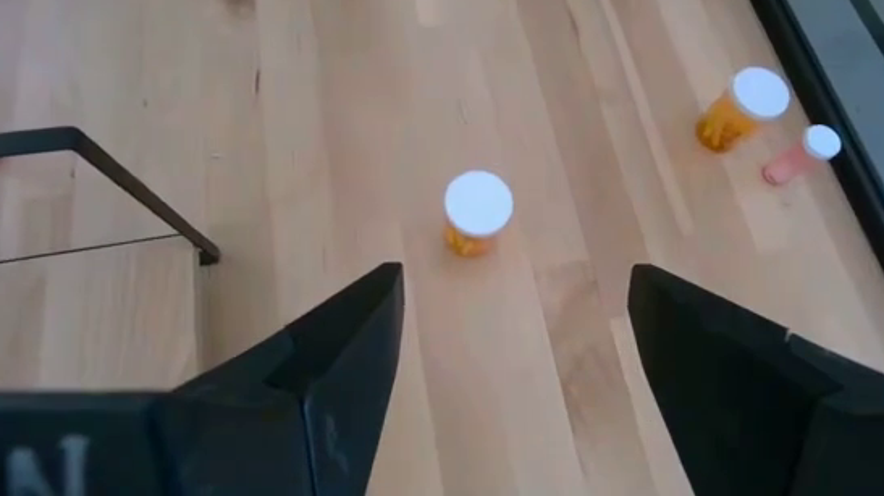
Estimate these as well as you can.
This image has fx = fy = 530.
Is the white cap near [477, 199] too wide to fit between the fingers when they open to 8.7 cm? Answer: No
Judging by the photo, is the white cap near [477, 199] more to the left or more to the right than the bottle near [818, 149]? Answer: Left
